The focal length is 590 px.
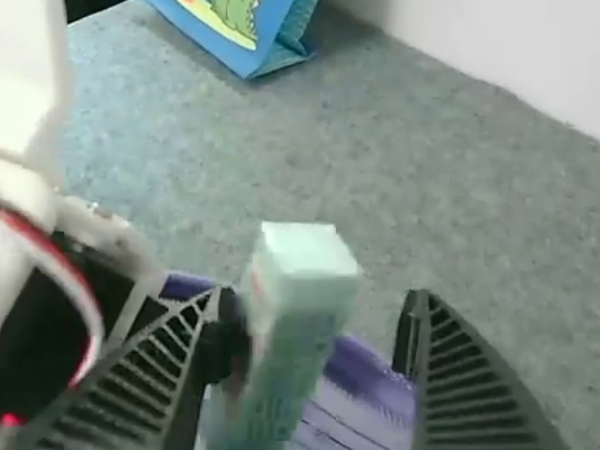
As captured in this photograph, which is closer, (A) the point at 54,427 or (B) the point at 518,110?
(A) the point at 54,427

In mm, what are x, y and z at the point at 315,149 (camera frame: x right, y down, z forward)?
(12, -56, 434)

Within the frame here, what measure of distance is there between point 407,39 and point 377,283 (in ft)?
1.020

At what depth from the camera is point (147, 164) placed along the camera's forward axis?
0.427 metres

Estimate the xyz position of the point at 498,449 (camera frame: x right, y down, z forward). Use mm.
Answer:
(27, 31, 84)

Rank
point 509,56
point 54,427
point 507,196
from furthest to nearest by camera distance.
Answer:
point 509,56 → point 507,196 → point 54,427

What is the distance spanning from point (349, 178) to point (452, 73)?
0.501 feet

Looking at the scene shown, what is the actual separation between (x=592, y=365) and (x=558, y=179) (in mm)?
139

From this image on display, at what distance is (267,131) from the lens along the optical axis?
17.63 inches

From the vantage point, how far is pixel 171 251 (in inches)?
14.68

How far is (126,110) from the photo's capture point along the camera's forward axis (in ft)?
1.532

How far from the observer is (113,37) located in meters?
0.533

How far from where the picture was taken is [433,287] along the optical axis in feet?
1.177

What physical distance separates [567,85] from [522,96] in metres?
0.040

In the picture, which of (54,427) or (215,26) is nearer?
(54,427)

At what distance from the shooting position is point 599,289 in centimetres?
35.9

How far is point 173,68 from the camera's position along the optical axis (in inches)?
19.69
